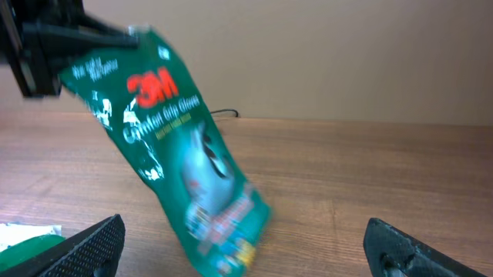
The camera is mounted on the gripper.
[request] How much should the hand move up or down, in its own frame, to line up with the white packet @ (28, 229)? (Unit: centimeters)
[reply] down: 17.4 cm
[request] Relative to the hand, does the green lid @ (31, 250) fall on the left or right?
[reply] left
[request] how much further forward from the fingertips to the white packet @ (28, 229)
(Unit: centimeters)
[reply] 17.2 cm
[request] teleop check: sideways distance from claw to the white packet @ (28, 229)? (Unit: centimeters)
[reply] left: 28.5 cm
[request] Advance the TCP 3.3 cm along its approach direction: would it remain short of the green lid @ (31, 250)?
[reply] yes
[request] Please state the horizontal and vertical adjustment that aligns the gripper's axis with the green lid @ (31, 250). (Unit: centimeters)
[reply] left: 17.1 cm; down: 9.4 cm
